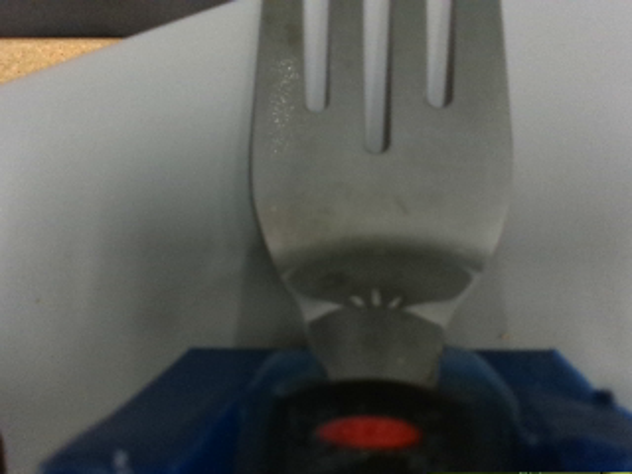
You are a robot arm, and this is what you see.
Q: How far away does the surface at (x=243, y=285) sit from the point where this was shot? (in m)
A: Roughly 0.097 m.
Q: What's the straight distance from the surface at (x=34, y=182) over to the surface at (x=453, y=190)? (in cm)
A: It's about 7.1 cm.
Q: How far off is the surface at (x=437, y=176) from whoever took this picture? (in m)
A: Roughly 0.095 m from the viewpoint.
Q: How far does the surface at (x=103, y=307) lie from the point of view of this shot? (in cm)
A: Estimated at 9.9 cm.
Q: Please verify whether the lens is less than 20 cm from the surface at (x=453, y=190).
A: yes
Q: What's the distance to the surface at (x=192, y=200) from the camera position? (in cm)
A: The surface at (x=192, y=200) sits about 10.2 cm away.
